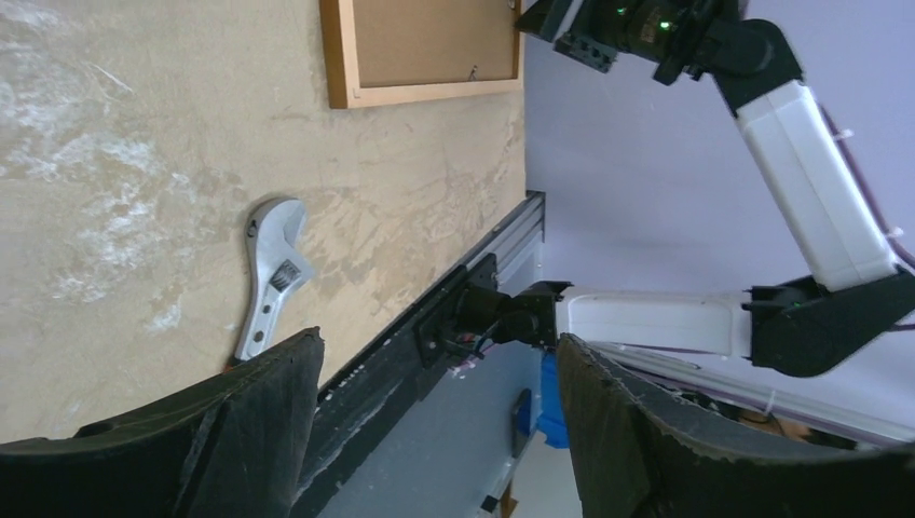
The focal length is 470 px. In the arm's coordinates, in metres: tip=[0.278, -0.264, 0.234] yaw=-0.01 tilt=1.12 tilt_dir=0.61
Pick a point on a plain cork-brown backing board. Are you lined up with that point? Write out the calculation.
Plain cork-brown backing board: at (405, 45)
Going straight down, the gripper lands at: (108, 246)
Error right in the image ≈ 0.255 m
Error up in the image ≈ 0.134 m
Image right, in the arm's axes = (cos(yaw), sin(yaw)) = (cos(-0.01), sin(-0.01)) = (1.000, -0.010)
Image up, in the arm's axes = (-sin(yaw), cos(yaw)) = (0.010, 1.000)
Move = error right × image right + error up × image up = 0.255 × (1.000, -0.010) + 0.134 × (0.010, 1.000) = (0.256, 0.131) m
Target = tip + move = (0.278, -0.264) + (0.256, 0.131) = (0.534, -0.133) m
Length of the move = √(0.256² + 0.131²) = 0.288 m
Lined up (within 0.02 m)? 0.288 ≥ 0.02, so no
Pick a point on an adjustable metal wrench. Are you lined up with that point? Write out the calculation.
Adjustable metal wrench: at (281, 269)
Going straight down, the gripper lands at: (108, 246)
Error right in the image ≈ 0.102 m
Error up in the image ≈ -0.039 m
Image right, in the arm's axes = (cos(yaw), sin(yaw)) = (cos(-0.01), sin(-0.01)) = (1.000, -0.010)
Image up, in the arm's axes = (-sin(yaw), cos(yaw)) = (0.010, 1.000)
Move = error right × image right + error up × image up = 0.102 × (1.000, -0.010) + (-0.039) × (0.010, 1.000) = (0.102, -0.040) m
Target = tip + move = (0.278, -0.264) + (0.102, -0.040) = (0.380, -0.304) m
Length of the move = √(0.102² + (-0.040)²) = 0.110 m
Lined up (within 0.02 m)? 0.110 ≥ 0.02, so no
